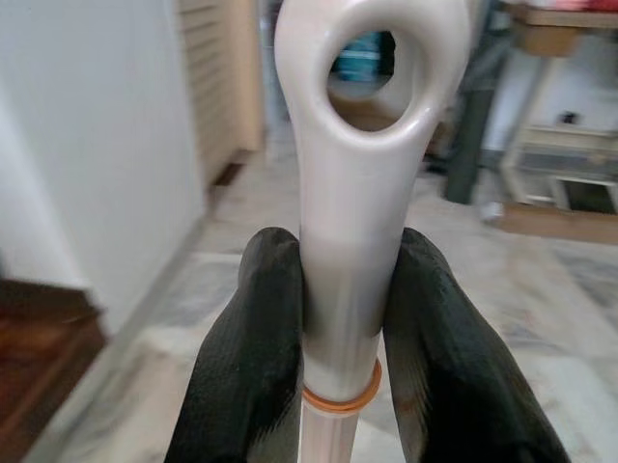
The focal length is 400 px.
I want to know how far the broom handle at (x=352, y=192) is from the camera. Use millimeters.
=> 66 mm
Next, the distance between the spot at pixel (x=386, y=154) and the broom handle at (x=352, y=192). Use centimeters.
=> 0.8 cm
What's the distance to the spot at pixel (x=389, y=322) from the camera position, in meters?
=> 0.084 m
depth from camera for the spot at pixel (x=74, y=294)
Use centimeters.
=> 80.2 cm
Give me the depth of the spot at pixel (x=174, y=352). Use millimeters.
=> 943 mm
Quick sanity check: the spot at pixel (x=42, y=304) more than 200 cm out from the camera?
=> nope
